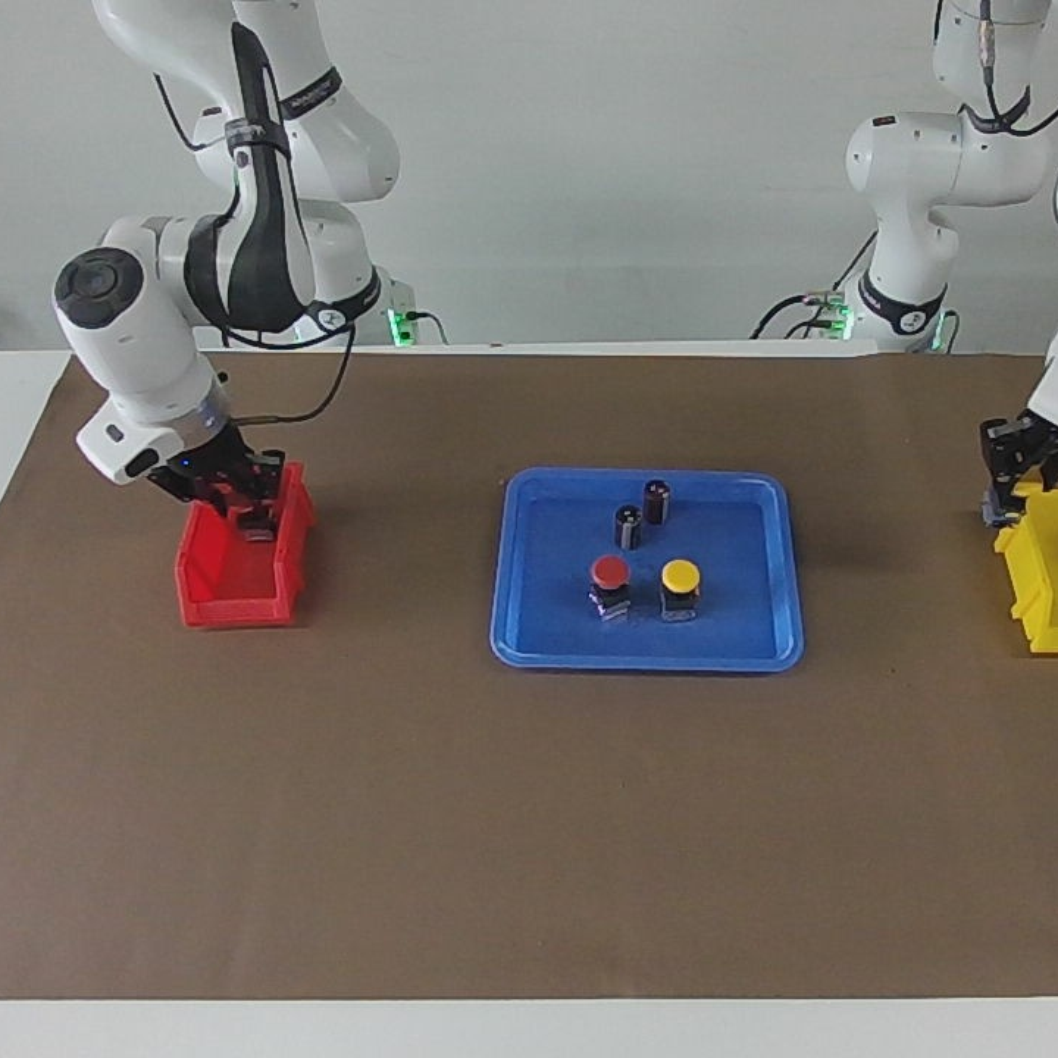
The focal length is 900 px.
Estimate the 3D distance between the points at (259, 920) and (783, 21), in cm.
150.5
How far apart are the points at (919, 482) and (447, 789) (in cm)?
66.5
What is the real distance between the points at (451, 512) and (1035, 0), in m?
0.85
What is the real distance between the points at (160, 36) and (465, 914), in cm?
79.8
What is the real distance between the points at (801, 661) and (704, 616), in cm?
11.6
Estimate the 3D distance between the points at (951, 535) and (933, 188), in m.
0.45
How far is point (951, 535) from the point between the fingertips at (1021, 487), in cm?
21.7
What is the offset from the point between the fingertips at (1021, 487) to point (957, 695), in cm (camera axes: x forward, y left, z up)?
9.4, 2.7, -21.6
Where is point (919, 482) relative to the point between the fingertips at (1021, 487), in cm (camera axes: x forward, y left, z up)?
25.5, 1.3, 1.7
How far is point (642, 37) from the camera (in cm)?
151.3
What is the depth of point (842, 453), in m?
1.15
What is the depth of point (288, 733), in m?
0.92
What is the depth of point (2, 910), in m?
0.81
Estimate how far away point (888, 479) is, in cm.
112.0
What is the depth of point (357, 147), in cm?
108.2
